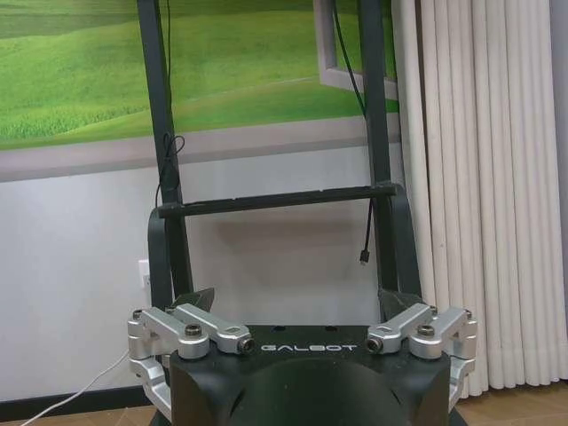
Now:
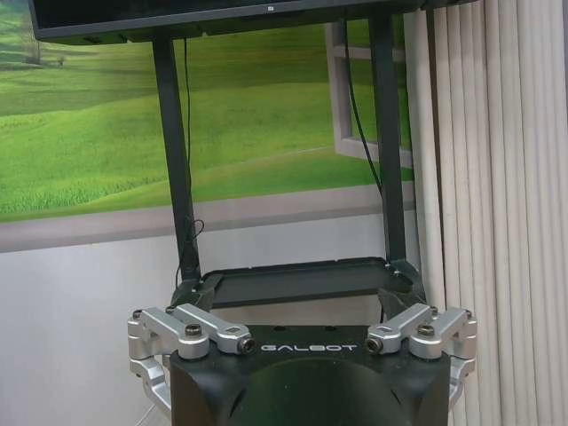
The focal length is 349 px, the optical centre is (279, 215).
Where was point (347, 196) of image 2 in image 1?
[332, 128]
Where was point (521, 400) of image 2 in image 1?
[506, 327]
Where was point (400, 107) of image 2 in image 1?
[385, 37]
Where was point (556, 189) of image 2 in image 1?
[539, 110]
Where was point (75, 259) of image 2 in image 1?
[53, 192]
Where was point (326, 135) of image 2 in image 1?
[310, 65]
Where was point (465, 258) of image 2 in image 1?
[450, 181]
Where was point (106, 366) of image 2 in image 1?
[85, 304]
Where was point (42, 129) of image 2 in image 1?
[17, 54]
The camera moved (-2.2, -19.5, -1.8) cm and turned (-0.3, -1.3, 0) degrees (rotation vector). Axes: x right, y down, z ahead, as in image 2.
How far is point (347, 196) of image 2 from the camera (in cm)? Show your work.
In image 1: (332, 128)
Lens distortion: small
With the camera's turn undone = (332, 128) rotated by (0.3, 1.3, 0) degrees = (340, 126)
Disparity in y = 126 - 196 = -70 px
Pixels from centre = 126 - 215 = -89 px
Depth = (focal length × move down - pixels from centre × move ahead) / disparity = (349 × (-19.5) - (-89) × (-1.8)) / (-70) = (-6805.5 - 160.2) / (-70) = -6965.7 / (-70) = 99.5 cm
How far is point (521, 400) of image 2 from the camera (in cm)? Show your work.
In image 1: (506, 327)
Lens distortion: small
With the camera's turn undone = (506, 327) rotated by (0.3, 1.3, 0) degrees = (517, 327)
Disparity in y = 327 - 400 = -73 px
Pixels from centre = 327 - 215 = 112 px
Depth = (focal length × move down - pixels from centre × move ahead) / disparity = (349 × (-19.5) - 112 × (-1.8)) / (-73) = (-6805.5 - (-201.6)) / (-73) = -6603.9 / (-73) = 90.5 cm
